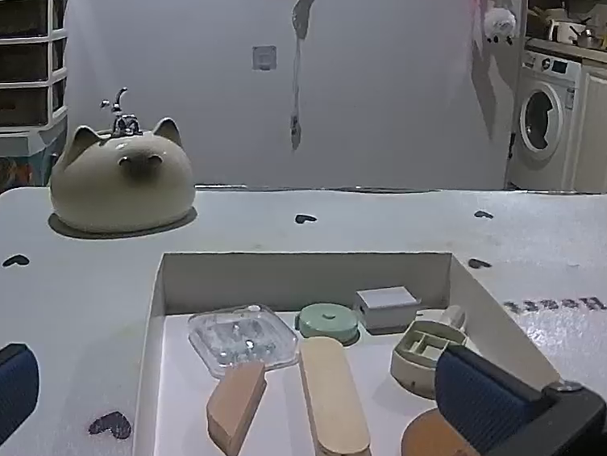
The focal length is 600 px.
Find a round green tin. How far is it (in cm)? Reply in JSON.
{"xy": [324, 323], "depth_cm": 47.9}
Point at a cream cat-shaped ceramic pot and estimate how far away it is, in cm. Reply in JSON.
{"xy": [119, 186], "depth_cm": 66.1}
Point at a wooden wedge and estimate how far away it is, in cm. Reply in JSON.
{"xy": [235, 412], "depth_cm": 36.8}
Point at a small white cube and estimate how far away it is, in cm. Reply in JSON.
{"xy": [386, 306], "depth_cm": 48.9}
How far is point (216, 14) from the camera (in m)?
1.33
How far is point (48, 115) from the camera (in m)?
1.19
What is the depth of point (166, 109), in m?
1.39
